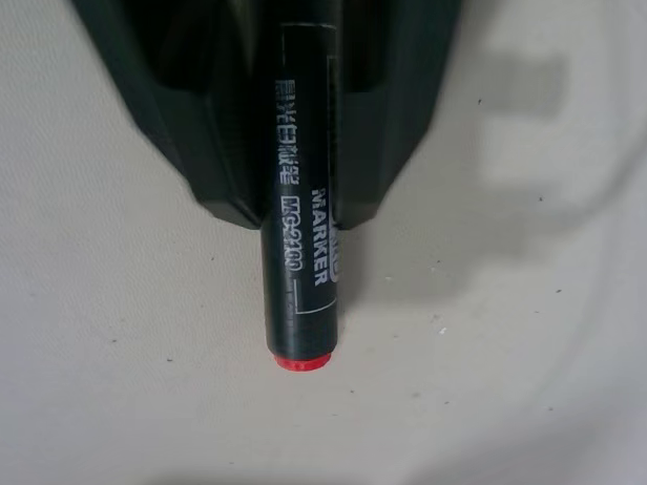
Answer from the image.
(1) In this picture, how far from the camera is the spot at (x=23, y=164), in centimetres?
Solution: 9.5
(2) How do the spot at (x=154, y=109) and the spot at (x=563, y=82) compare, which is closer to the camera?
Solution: spot at (x=154, y=109)
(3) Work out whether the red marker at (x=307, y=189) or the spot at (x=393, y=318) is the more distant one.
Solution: spot at (x=393, y=318)
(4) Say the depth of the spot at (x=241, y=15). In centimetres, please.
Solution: 8.0
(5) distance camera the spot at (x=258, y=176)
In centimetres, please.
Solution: 8.8
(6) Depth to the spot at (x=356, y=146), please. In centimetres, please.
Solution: 6.6
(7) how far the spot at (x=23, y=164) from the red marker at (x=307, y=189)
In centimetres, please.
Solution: 6.7
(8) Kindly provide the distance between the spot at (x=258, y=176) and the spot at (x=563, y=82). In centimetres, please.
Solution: 8.3
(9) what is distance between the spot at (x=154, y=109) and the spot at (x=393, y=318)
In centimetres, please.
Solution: 8.7
